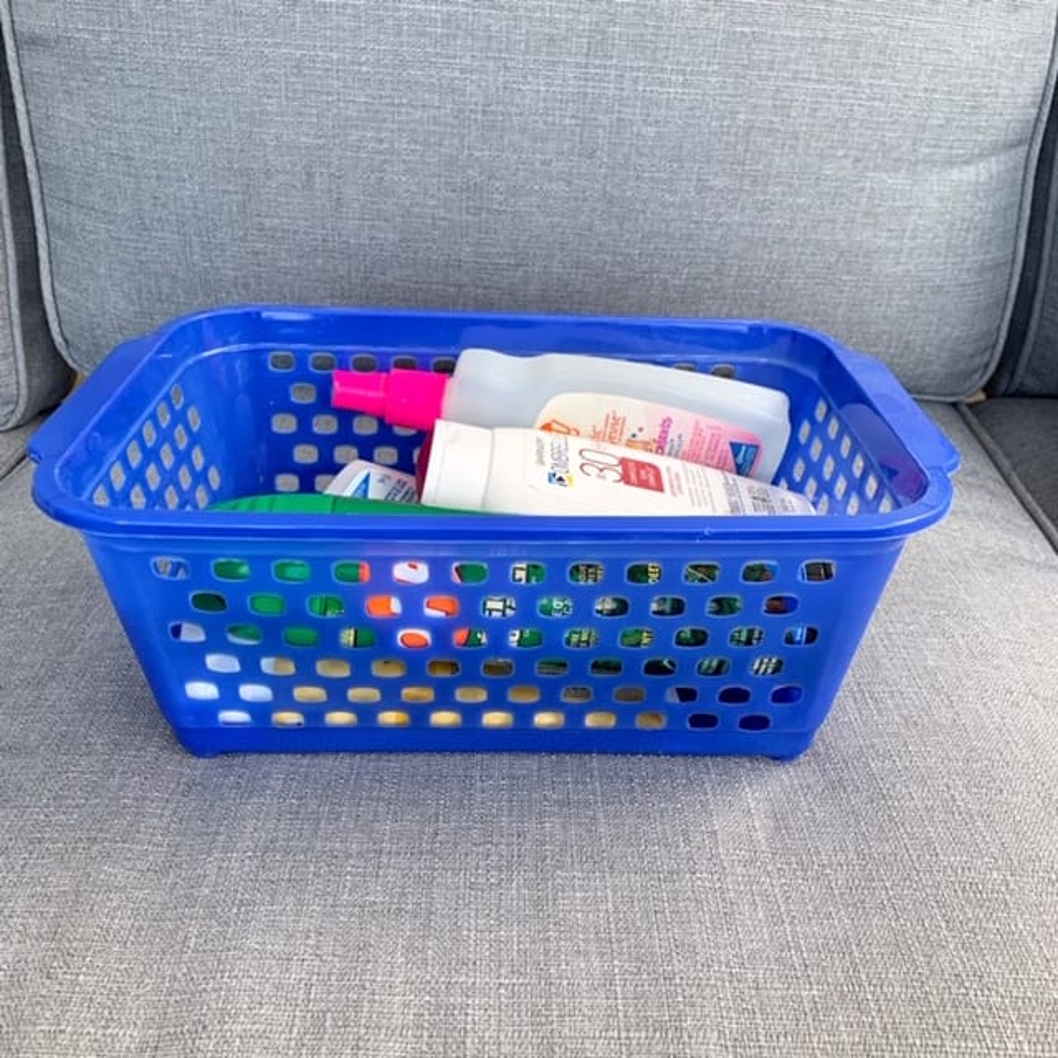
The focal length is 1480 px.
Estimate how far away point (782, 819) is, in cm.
53.1
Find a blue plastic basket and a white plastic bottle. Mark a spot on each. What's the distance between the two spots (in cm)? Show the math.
Blue plastic basket: at (473, 579), depth: about 51.6 cm
White plastic bottle: at (587, 405), depth: about 62.8 cm
Gap in the image plane: about 8.3 cm
Depth gap = 62.8 - 51.6 = 11.2 cm
Total distance = sqrt(gap in the image plane^2 + depth gap^2) = sqrt(8.3^2 + 11.2^2) = 13.9 cm
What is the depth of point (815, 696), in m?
0.540
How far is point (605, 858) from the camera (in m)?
0.514
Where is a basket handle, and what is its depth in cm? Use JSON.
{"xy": [901, 412], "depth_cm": 55.7}
